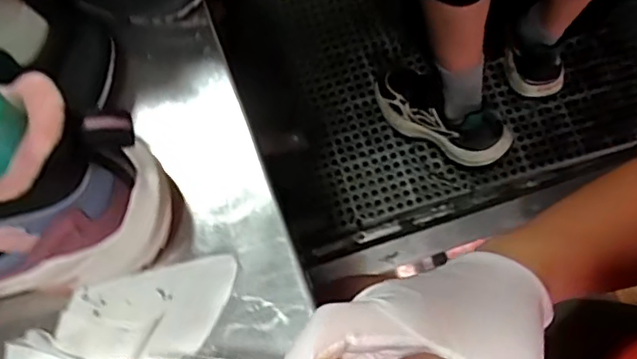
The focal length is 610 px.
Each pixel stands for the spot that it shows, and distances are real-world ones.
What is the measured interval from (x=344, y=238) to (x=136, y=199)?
845 mm

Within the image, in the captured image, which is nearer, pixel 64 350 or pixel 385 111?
pixel 64 350

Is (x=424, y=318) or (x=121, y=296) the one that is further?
(x=121, y=296)

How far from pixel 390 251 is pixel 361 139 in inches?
9.00

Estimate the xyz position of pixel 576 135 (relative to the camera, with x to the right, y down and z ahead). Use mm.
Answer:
(492, -82, 1162)

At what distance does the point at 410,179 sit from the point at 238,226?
0.825 meters

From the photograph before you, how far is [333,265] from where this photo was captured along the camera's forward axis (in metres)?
1.143

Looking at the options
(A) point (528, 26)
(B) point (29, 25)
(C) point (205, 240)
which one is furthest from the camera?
(A) point (528, 26)

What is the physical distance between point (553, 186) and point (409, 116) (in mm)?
309

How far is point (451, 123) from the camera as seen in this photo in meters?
1.049

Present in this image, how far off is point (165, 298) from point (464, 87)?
75.5 centimetres

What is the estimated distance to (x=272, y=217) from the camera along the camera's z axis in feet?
1.178

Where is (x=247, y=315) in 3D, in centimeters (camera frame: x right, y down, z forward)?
(-4.0, 7.7, 34.4)

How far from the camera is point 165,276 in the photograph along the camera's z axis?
350 mm

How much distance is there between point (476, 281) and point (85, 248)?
0.195 meters

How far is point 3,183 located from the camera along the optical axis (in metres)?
0.256

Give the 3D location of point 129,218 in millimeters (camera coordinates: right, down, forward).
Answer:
(-98, 21, 321)

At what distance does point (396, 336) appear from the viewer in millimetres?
258

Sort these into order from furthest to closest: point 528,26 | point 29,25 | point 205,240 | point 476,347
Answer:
1. point 528,26
2. point 205,240
3. point 29,25
4. point 476,347

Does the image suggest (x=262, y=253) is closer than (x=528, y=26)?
Yes

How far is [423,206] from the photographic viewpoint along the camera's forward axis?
3.744 ft

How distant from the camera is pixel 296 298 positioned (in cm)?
34.3

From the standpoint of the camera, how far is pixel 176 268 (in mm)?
351
